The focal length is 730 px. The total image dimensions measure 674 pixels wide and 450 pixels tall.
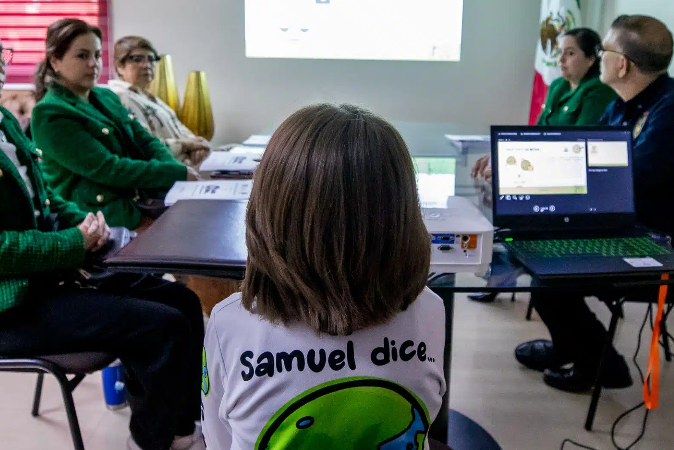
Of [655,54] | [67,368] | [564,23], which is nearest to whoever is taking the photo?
[67,368]

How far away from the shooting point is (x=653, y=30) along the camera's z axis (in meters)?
2.28

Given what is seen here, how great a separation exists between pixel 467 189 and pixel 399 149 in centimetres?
143

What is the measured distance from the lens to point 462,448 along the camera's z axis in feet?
6.72

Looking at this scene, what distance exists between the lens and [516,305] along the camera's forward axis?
3.28m

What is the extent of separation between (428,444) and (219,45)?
3.79 m

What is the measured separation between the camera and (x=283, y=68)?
15.2ft

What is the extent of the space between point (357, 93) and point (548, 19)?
1.25m

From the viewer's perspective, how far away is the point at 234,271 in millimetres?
1442

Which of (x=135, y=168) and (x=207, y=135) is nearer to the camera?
(x=135, y=168)

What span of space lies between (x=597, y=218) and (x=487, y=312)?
1.27m

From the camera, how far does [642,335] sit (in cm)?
297

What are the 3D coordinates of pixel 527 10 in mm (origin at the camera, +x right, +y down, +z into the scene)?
(1202, -1353, 4551)

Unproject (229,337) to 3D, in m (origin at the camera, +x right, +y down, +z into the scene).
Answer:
(-0.15, 0.15, 0.98)

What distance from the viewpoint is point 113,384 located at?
2.30m

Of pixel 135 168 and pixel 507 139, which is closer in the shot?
pixel 507 139

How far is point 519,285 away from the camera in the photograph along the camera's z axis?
158 centimetres

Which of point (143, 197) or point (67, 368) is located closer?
point (67, 368)

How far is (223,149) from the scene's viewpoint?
12.3 ft

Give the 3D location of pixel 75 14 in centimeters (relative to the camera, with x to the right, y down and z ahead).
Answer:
(-168, -135, 462)

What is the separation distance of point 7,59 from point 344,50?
2.94 metres

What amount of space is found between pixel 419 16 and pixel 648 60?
2417mm

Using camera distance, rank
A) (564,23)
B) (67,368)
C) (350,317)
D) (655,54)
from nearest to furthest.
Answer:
(350,317) → (67,368) → (655,54) → (564,23)
